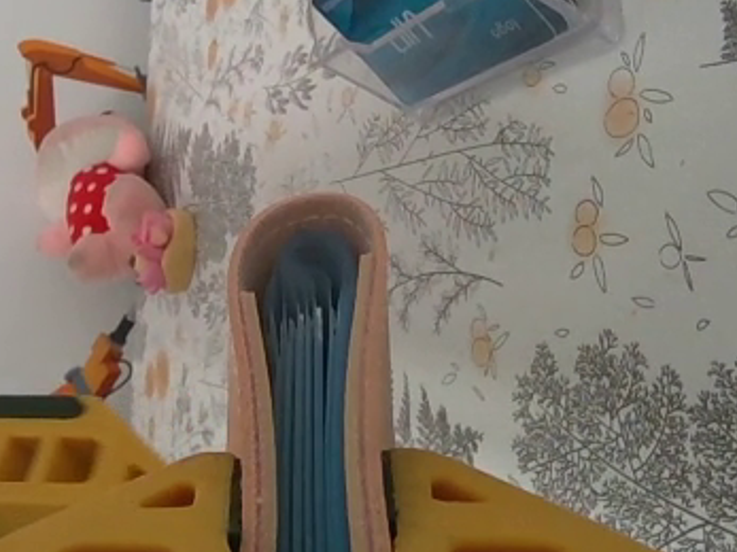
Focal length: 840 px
Prompt: Depth ordering question: the spot at pixel (202, 41) in front of the spot at pixel (130, 455) relative to the camera? Write 1 for yes and 0 for no.
Response: 0

Prompt: Depth ordering question: the spot at pixel (682, 408) in front of the spot at pixel (194, 342) relative to the camera? Write 1 for yes and 0 for no.
Response: 1

Prompt: Depth ordering question: the spot at pixel (202, 449) in front of the spot at pixel (563, 28) relative to the camera? Write 1 for yes and 0 for no.
Response: 0

Prompt: Quick check: how far is the spot at pixel (202, 41) from the spot at pixel (202, 449)? Report lengths in millimetres. A rough figure will do.
Response: 286 mm

Prompt: How far into the scene is the spot at pixel (213, 183), counting from the camera? Report lengths in millimetres. A rough figure will do.
Response: 559 mm

Prompt: How far apart are the spot at pixel (194, 342) and the spot at pixel (682, 408) in real space, point to point? Report lengths in millimetres. A rough figure will do.
Response: 419 mm

